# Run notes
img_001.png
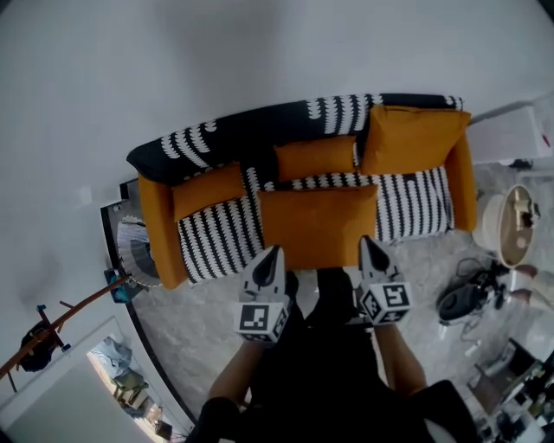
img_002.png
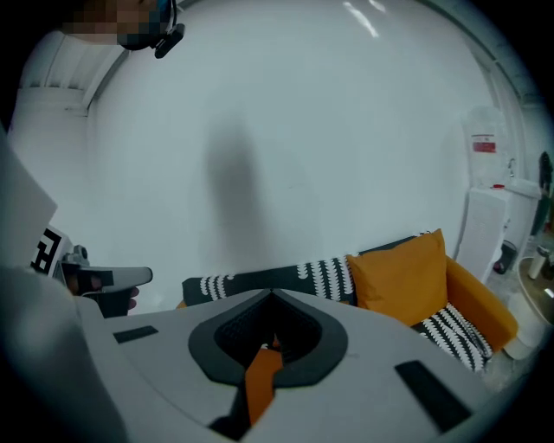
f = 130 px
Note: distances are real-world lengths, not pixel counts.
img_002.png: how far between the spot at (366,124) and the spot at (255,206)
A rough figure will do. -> 21 inches
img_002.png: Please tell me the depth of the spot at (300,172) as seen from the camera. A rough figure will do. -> 18 inches
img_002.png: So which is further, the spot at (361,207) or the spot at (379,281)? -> the spot at (361,207)
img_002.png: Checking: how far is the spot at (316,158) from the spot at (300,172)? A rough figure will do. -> 3 inches
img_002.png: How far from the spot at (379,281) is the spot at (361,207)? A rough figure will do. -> 11 inches
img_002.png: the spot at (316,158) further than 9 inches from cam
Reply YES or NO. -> YES
